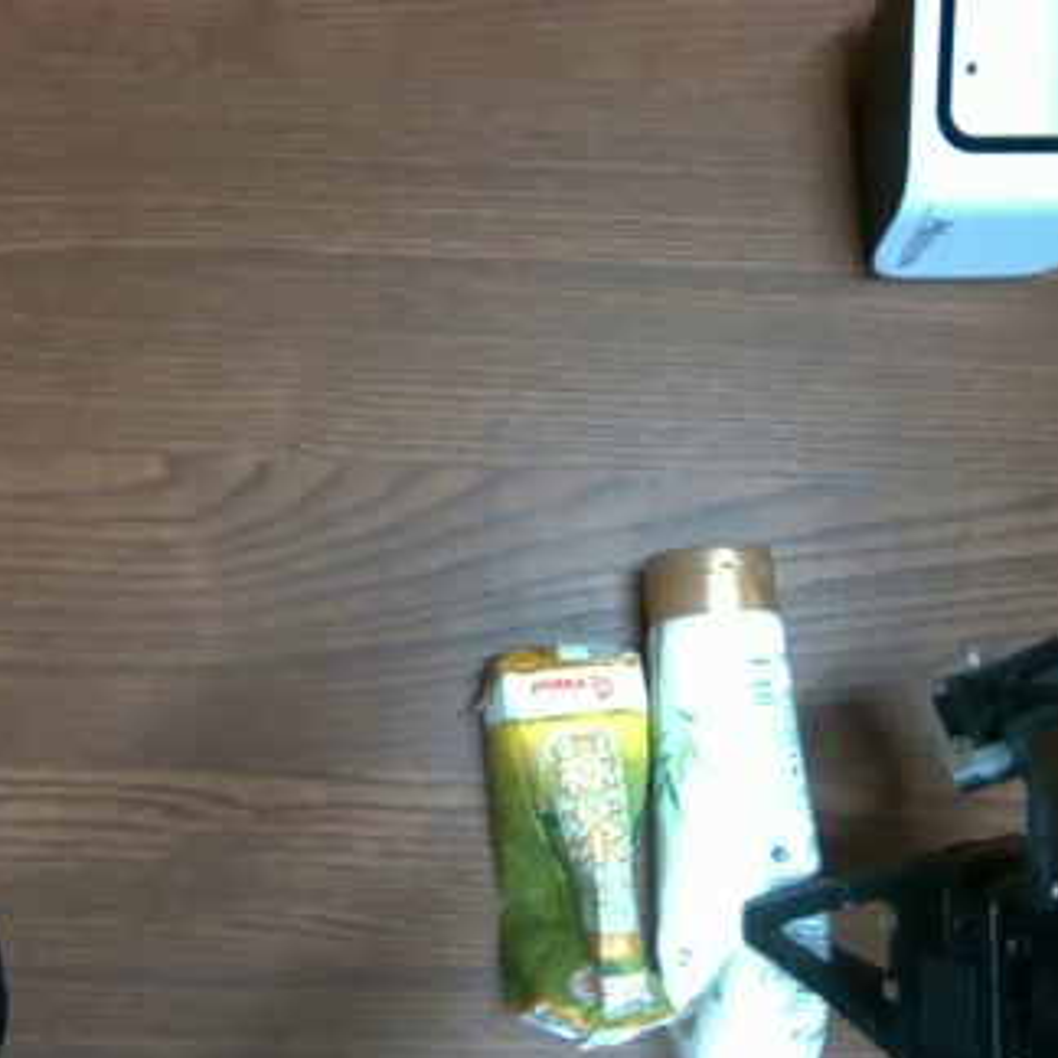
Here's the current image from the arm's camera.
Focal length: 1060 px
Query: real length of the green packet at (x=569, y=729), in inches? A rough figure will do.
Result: 5 inches
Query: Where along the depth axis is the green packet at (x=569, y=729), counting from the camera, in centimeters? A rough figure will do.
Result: 37 centimeters
